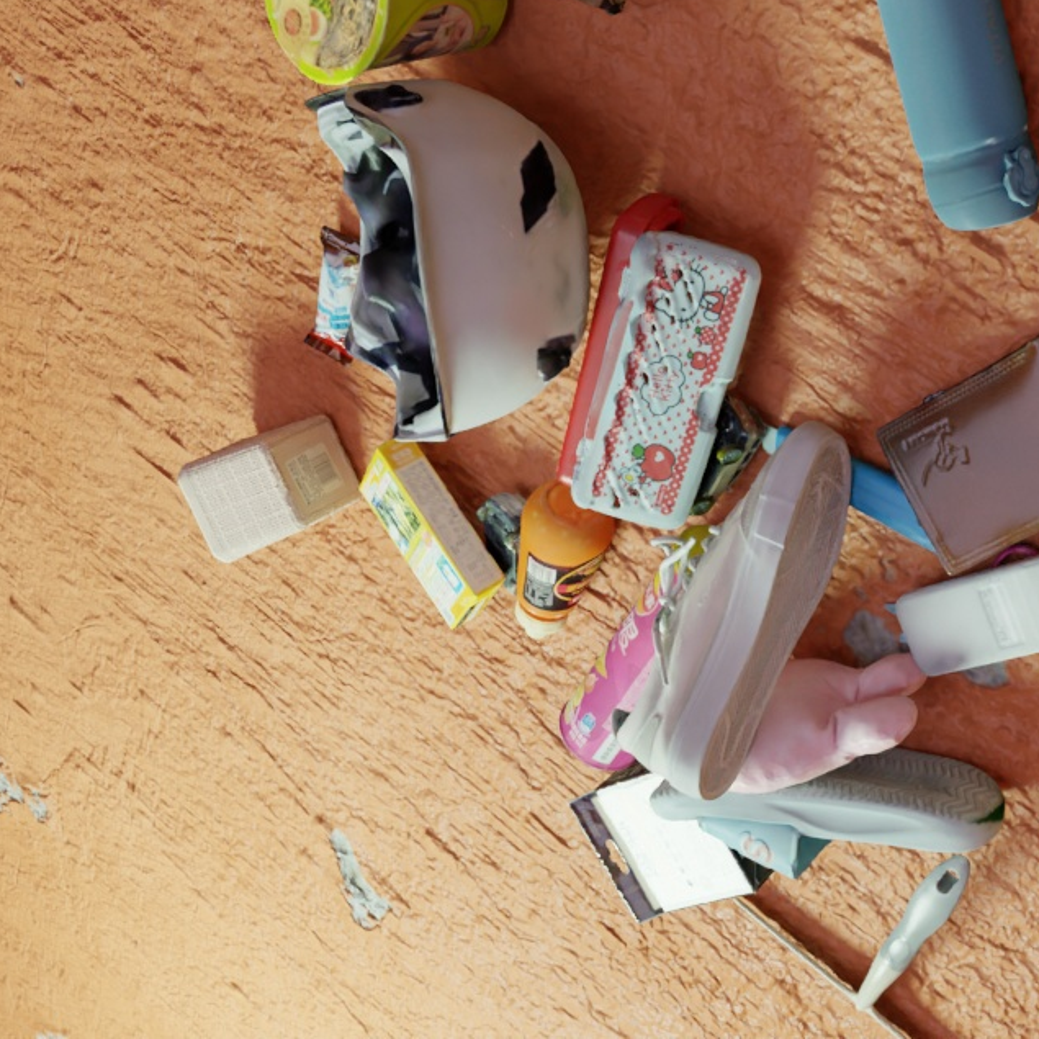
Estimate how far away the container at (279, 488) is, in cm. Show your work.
Endpoints: (195, 520), (346, 453)
Actual size ≈ 13.6 cm
Size in pixels = √((346 − 195)² + (520 − 453)²) = 165 px
Focal length ≈ 1500 px
Depth = focal length × actual size ÷ size in pixels = 1500 × 13.6 ÷ 165 = 123.6 cm
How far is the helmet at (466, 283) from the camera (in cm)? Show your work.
Endpoints: (443, 80), (443, 441)
Actual size ≈ 22.9 cm
Size in pixels = 441 − 80 = 361 px
Depth = focal length × actual size ÷ size in pixels = 1500 × 22.9 ÷ 361 = 95.2 cm
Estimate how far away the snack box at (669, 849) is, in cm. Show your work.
Endpoints: (628, 777), (705, 904)
Actual size ≈ 11.2 cm
Size in pixels = √((705 − 628)² + (904 − 777)²) = 149 px
Depth = focal length × actual size ÷ size in pixels = 1500 × 11.2 ÷ 149 = 112.8 cm
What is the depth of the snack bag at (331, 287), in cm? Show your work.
Endpoints: (337, 231), (328, 355)
Actual size ≈ 9.6 cm
Size in pixels = √((337 − 328)² + (355 − 231)²) = 124 px
Depth = focal length × actual size ÷ size in pixels = 1500 × 9.6 ÷ 124 = 116.1 cm
